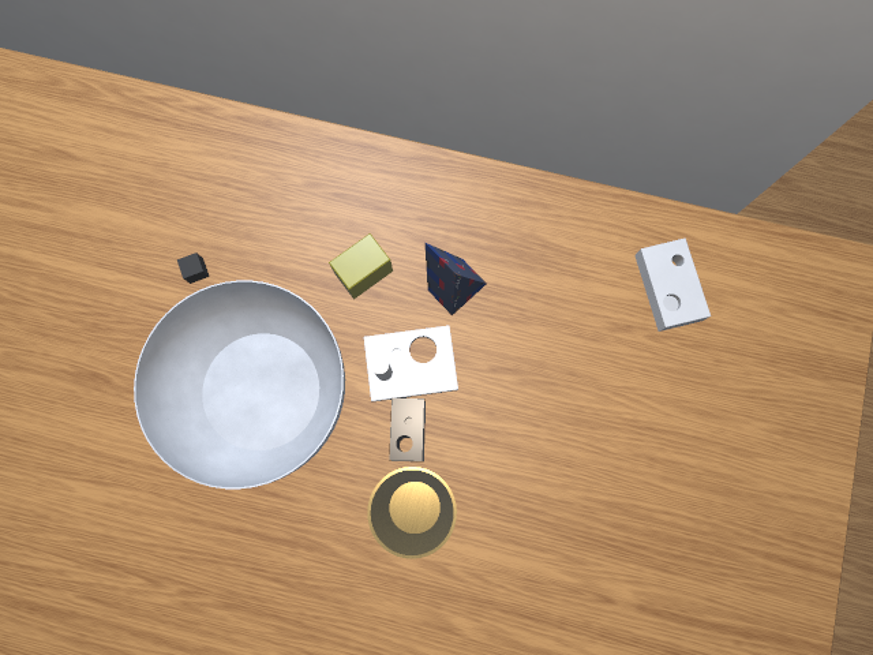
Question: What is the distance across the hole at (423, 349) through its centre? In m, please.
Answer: 0.031

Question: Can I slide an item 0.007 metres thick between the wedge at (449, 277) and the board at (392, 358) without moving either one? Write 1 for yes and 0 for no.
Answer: 1

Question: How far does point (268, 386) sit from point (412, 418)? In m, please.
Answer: 0.178

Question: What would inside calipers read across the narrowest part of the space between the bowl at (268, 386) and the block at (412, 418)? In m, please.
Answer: 0.048

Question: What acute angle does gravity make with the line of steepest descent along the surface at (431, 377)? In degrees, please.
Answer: 90

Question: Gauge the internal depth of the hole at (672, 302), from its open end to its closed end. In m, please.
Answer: 0.009

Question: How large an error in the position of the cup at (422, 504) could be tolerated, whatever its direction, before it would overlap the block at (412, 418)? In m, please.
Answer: 0.008

